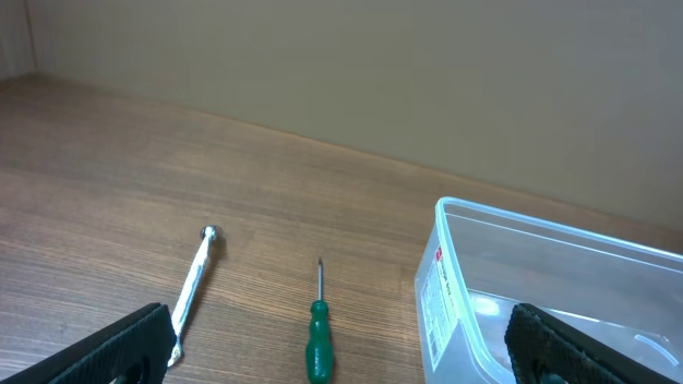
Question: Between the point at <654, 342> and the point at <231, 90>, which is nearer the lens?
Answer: The point at <654, 342>.

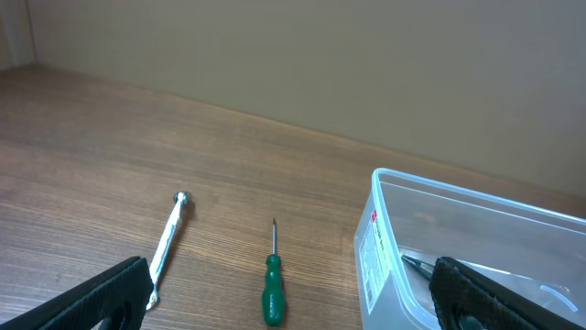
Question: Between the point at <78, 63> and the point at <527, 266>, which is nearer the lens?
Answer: The point at <527, 266>.

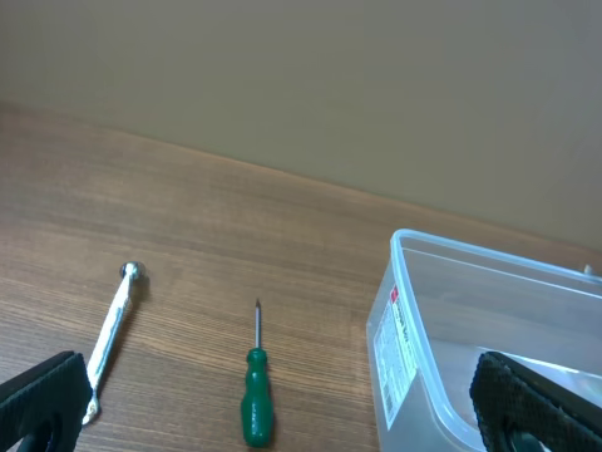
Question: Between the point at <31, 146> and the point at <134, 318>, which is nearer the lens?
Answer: The point at <134, 318>.

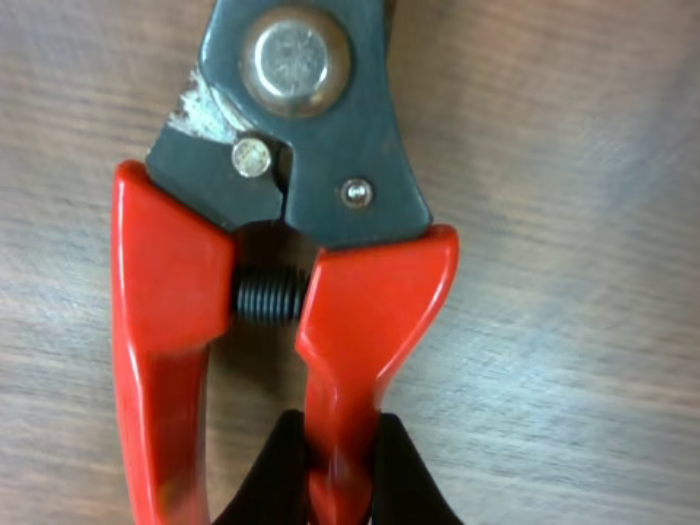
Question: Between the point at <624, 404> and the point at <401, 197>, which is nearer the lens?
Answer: The point at <401, 197>.

